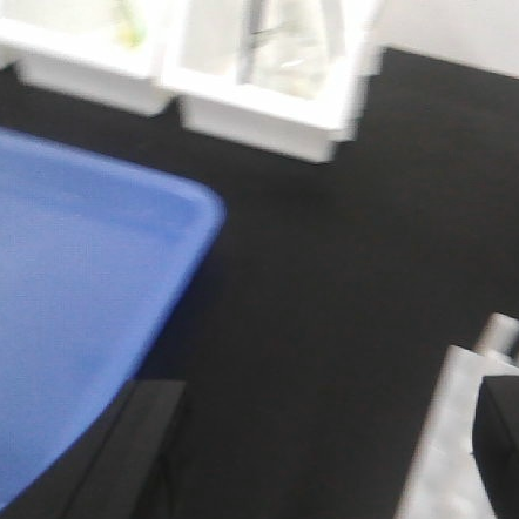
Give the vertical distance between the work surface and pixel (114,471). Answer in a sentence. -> It's 0.229 metres up.
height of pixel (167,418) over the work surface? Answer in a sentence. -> It's 0.223 metres up.
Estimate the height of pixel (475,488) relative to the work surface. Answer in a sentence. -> It's 0.072 metres up.
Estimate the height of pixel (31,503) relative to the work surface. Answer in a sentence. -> Its height is 0.232 metres.
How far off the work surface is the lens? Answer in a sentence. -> The camera is at 0.314 metres.
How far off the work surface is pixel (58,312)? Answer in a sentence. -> Its height is 0.000 metres.
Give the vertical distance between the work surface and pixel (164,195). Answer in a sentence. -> Its height is 0.027 metres.
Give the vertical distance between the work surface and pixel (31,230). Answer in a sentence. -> Its height is 0.000 metres.
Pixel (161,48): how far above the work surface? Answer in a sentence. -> It's 0.072 metres up.
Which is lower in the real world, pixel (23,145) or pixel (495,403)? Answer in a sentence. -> Pixel (23,145) is lower.
